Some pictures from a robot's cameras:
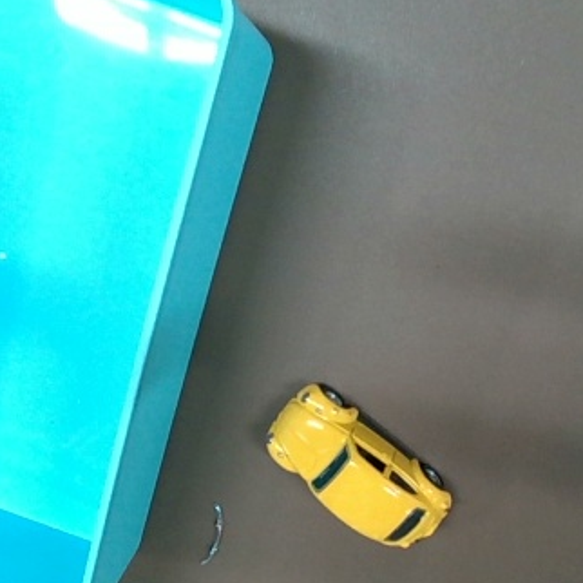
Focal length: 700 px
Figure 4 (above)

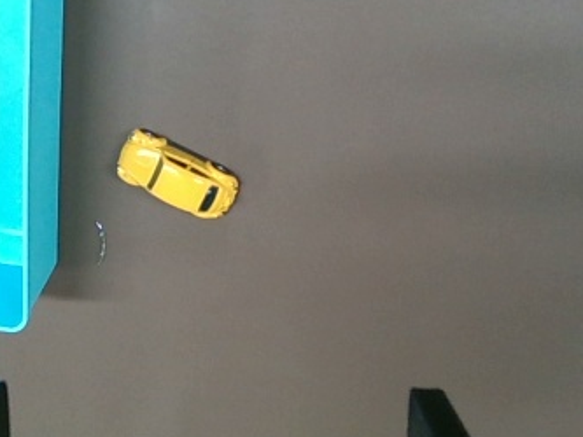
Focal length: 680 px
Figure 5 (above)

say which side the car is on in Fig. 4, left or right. Right
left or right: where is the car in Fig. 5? Left
